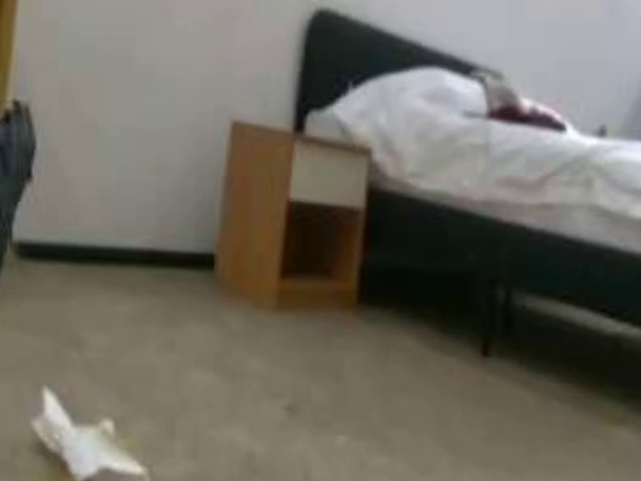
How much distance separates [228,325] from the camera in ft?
7.291

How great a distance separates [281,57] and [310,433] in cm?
169.7

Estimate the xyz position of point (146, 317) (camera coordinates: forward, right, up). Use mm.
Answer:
(2126, -461, -148)

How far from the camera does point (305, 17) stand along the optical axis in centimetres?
309.8

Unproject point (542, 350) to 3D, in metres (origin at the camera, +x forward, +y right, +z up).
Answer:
(2.711, 0.742, -0.265)

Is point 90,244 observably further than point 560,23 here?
No

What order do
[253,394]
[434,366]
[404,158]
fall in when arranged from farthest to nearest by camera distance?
[404,158], [434,366], [253,394]

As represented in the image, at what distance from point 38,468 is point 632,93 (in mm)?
4522

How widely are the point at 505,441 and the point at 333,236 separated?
1.101 metres

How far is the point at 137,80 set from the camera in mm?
2644

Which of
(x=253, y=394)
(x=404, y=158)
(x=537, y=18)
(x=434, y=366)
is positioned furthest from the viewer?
(x=537, y=18)

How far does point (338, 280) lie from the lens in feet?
8.914

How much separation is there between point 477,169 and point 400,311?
560 millimetres

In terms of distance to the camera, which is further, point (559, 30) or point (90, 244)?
point (559, 30)

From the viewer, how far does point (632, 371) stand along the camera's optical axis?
270.5 centimetres

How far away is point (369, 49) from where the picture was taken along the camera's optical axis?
3294 mm

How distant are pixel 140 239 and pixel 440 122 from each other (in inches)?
41.94

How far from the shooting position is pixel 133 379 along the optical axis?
1.662 metres

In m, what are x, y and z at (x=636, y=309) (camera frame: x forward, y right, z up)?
(2.205, 0.860, -0.134)

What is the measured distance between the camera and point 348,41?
126.82 inches

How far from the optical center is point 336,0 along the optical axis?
3195 mm

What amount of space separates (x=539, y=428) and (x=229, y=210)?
1180mm
